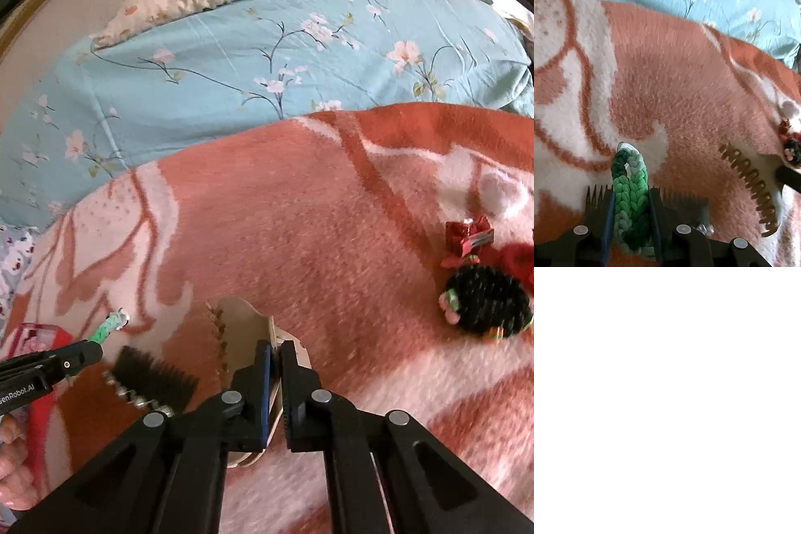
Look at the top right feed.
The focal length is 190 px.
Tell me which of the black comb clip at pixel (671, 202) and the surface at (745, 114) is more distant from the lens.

The surface at (745, 114) lies farther out.

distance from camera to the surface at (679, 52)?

Maybe 27.4 centimetres.

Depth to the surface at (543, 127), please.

Somewhere near 14.5 centimetres.

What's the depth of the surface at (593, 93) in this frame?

The depth is 19.2 centimetres.

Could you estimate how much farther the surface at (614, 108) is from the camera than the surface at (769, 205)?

My estimate is 3.6 centimetres.

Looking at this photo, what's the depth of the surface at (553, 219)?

The surface at (553, 219) sits about 11.3 centimetres away.

